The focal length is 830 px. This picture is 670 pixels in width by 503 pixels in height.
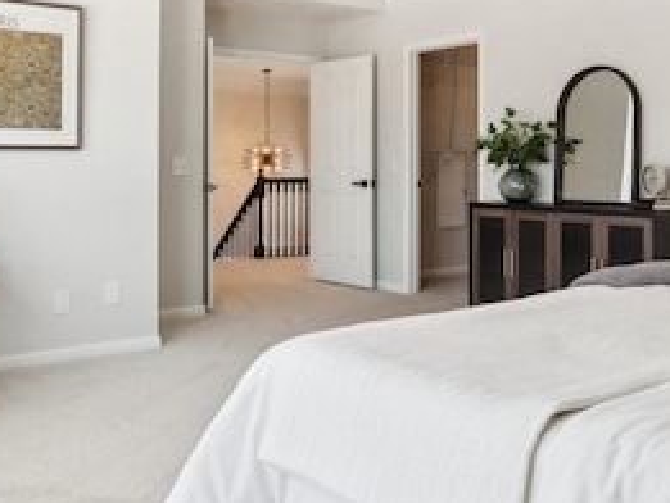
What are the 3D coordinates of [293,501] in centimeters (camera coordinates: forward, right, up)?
(174, -8, -49)

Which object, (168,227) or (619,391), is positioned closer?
(619,391)

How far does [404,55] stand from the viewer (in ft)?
22.0

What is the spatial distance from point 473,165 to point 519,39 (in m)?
2.46

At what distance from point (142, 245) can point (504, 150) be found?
2544 millimetres

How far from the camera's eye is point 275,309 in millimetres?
6313

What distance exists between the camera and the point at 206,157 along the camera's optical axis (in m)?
6.05

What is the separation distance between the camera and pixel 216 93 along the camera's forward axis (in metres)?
12.0

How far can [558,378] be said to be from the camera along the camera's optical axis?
156 centimetres

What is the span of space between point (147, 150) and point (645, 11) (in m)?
3.17

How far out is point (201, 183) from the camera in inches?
238

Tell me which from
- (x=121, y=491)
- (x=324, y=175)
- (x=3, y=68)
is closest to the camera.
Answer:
(x=121, y=491)

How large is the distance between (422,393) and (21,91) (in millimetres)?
3633

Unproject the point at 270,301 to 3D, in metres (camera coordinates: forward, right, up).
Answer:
(6.65, -0.51, -0.37)

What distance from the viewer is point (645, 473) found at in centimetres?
120

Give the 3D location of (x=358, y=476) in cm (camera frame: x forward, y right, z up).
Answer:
(156, 4, -40)

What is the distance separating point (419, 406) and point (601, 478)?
0.36 meters

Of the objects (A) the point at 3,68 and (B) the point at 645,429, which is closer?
(B) the point at 645,429

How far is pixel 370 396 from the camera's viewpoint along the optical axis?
5.23 ft

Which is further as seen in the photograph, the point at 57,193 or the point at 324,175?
the point at 324,175

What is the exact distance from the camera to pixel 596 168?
5.43m

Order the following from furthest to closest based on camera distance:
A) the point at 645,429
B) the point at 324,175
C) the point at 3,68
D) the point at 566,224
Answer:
the point at 324,175 > the point at 566,224 > the point at 3,68 > the point at 645,429

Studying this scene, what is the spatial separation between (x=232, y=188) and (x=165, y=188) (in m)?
6.41
